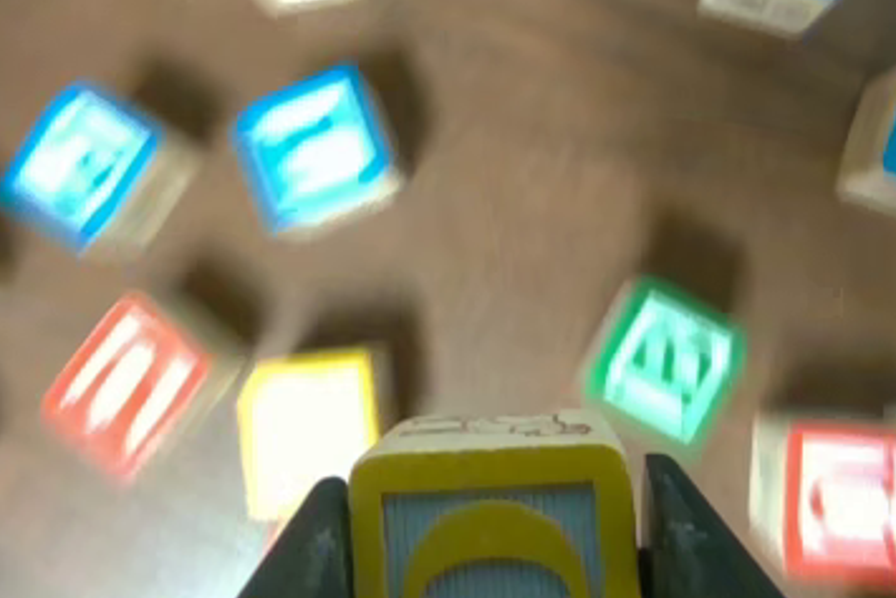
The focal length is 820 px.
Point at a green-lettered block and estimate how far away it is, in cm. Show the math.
Pixel: (667, 357)
Edge pixels: (604, 329), (728, 391)
Size in pixels = √((728 - 604)² + (391 - 329)²) = 139 px
True size ≈ 3.2 cm
Depth = focal length × true size / size in pixels = 820 × 3.2 / 139 = 18.9 cm
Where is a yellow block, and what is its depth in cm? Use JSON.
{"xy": [483, 493], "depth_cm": 8.4}
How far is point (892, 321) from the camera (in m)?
0.22
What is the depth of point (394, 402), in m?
0.23
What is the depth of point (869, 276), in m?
0.22
